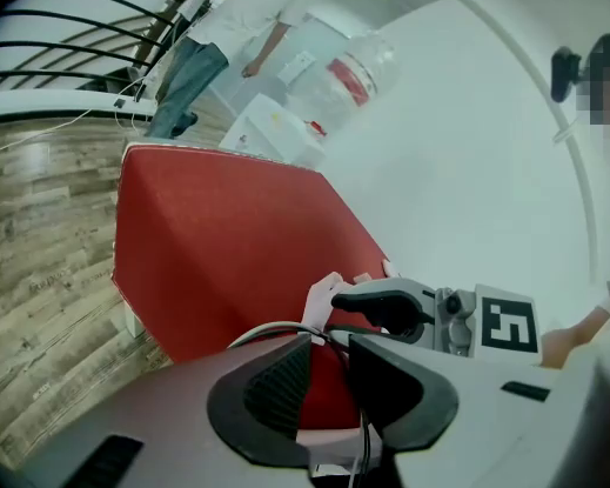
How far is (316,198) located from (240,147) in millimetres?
362

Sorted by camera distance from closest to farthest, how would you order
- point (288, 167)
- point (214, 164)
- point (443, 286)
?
point (214, 164), point (288, 167), point (443, 286)

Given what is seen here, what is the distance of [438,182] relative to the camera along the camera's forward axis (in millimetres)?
666

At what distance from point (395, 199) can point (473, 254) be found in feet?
1.728

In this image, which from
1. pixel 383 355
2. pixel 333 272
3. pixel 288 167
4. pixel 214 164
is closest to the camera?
pixel 383 355

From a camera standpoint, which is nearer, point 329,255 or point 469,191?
point 329,255

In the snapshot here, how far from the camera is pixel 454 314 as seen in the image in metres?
0.122

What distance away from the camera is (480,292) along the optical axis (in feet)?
0.383

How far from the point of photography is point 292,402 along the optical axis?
88mm

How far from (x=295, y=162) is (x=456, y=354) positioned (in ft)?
2.128

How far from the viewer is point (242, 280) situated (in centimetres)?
17.6

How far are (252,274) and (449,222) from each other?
0.920m

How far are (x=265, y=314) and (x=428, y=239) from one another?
0.879 metres

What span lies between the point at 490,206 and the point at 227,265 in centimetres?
109.0

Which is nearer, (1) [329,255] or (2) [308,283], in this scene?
(2) [308,283]

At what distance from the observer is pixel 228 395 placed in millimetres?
53

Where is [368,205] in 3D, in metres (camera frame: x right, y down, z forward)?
(0.302, -0.190, 0.810)

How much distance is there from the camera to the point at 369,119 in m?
0.690

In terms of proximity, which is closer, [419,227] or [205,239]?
[205,239]

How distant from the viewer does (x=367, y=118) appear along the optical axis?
2.269 ft

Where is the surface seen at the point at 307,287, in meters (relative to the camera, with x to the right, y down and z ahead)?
(0.003, 0.061, 0.244)

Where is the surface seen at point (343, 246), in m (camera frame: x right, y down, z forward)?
(0.100, 0.006, 0.453)

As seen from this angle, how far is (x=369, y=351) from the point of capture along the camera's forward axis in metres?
0.085
